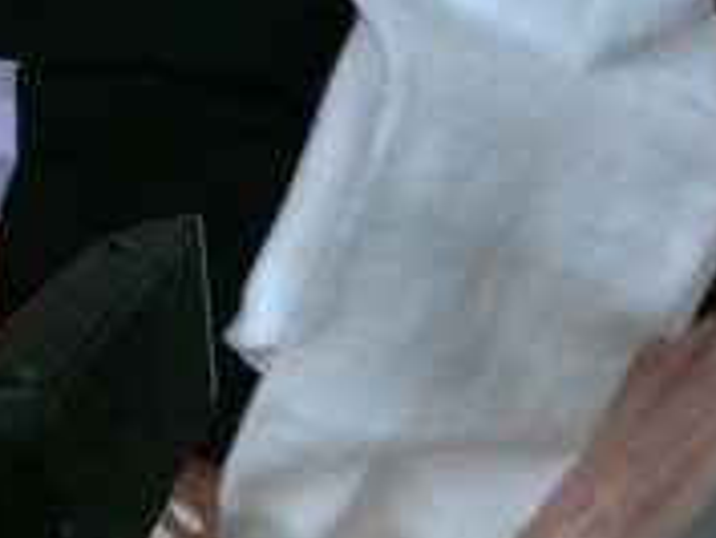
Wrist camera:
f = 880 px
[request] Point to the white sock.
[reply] (503, 232)
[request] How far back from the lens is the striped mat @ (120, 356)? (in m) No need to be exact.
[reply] Not in frame
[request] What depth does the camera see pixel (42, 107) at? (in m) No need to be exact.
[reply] 0.20
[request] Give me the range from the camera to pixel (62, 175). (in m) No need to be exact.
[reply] 0.19
